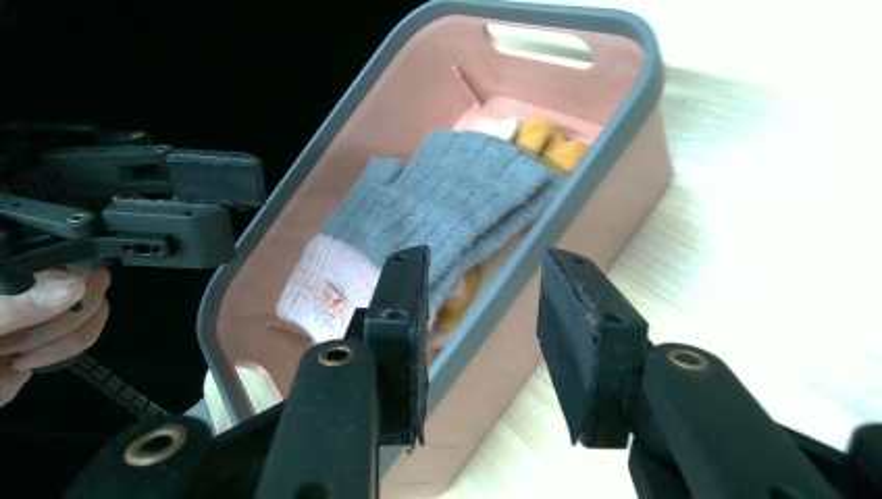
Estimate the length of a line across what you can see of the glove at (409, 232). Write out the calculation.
Actual size ~ 15.0 cm
Opposite edges: (306, 332), (504, 142)
Apparent size = sqrt((504 - 306)**2 + (332 - 142)**2) = 274 px
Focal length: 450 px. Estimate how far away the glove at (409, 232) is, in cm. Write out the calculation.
Distance from the camera = focal length * actual size / apparent size = 450 * 15.0 / 274 = 24.6 cm
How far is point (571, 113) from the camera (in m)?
0.29
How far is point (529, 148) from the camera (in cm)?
27.4
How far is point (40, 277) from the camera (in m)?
0.17
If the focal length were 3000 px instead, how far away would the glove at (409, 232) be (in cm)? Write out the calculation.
Distance from the camera = focal length * actual size / apparent size = 3000 * 15.0 / 274 = 164.2 cm
